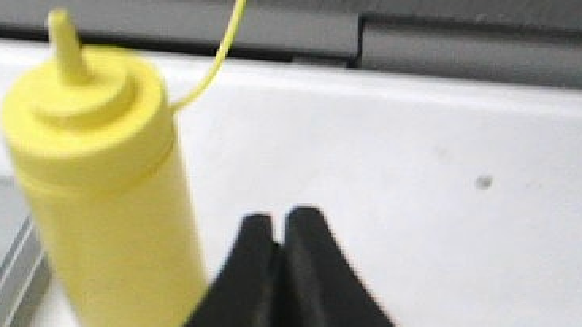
**If the gripper moves 3 inches in the direction it points, is it still short of the bottle @ (89,116), or not?**
yep

**Relative to where the hand is now, is the bottle @ (89,116) left or right?**
left

